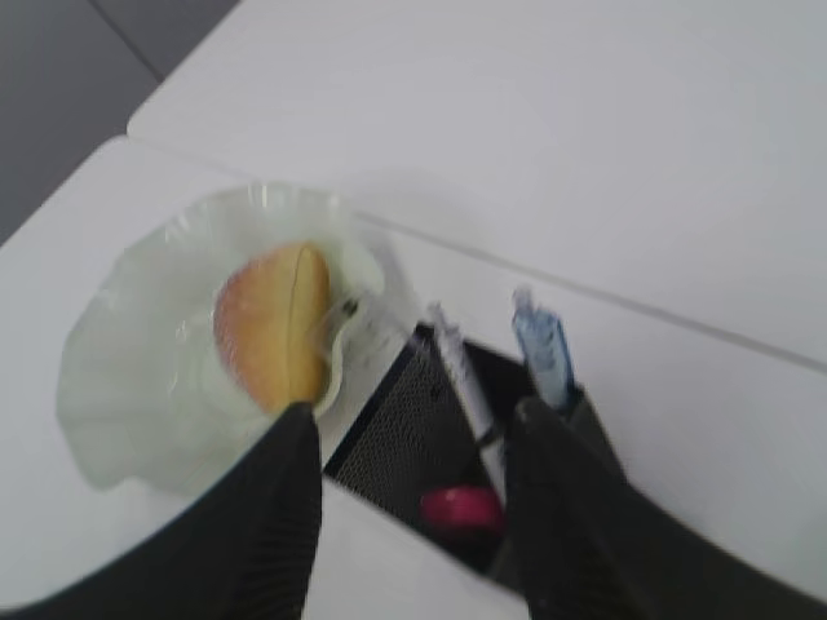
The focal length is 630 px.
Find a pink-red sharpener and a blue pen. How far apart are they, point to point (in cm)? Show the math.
Pink-red sharpener: at (464, 506), depth ≈ 26.8 cm
Blue pen: at (542, 346), depth ≈ 19.0 cm
Offset in the image plane ≈ 7.7 cm
Depth offset = 26.8 - 19.0 = 7.8 cm
Total distance = sqrt(offset in the image plane^2 + depth offset^2) = sqrt(7.7^2 + 7.8^2) = 11.0 cm
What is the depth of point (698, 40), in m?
0.43
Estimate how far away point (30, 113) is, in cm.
96.5
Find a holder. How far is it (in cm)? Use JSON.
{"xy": [427, 439], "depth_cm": 27.6}
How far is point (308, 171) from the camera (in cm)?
51.2
